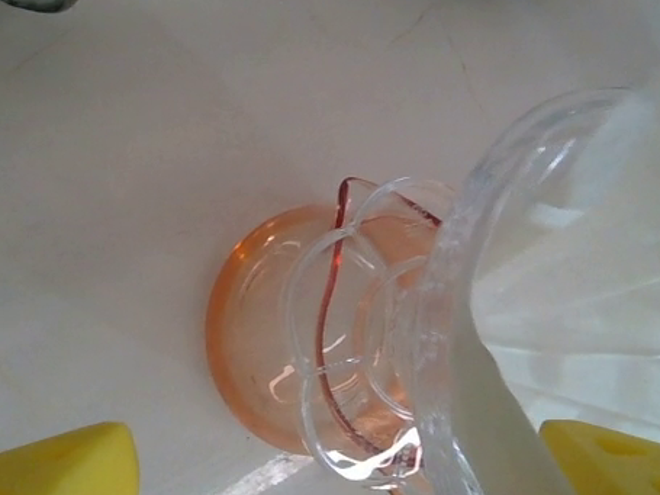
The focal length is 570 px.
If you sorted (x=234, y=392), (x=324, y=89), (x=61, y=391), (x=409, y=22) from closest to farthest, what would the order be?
(x=61, y=391) → (x=234, y=392) → (x=324, y=89) → (x=409, y=22)

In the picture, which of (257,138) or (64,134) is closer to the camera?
(64,134)

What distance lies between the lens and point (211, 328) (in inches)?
9.24

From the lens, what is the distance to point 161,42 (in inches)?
9.32

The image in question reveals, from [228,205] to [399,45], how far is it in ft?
0.400

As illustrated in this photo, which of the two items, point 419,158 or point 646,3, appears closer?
point 419,158

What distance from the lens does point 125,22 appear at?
231mm

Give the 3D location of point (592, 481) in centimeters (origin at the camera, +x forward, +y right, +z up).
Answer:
(7.5, 3.5, -3.1)

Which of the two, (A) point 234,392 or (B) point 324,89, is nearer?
(A) point 234,392

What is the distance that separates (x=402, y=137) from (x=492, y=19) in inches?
3.69

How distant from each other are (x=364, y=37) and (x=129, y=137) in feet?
0.407

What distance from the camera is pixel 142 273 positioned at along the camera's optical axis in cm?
22.7

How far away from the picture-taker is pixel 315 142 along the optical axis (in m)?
0.262

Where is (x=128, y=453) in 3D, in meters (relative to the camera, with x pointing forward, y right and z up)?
(0.092, -0.033, -0.033)

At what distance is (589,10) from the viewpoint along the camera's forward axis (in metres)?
0.343

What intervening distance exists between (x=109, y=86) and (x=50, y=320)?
95 millimetres

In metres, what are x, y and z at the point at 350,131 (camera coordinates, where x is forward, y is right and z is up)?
(0.270, 0.009, 0.055)

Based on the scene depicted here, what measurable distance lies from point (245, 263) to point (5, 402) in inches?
4.04

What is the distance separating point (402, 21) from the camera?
0.941ft

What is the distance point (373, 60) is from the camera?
0.278 metres

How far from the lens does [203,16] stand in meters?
0.245

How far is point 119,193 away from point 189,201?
0.090 ft

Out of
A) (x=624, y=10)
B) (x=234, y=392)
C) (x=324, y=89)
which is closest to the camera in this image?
(x=234, y=392)
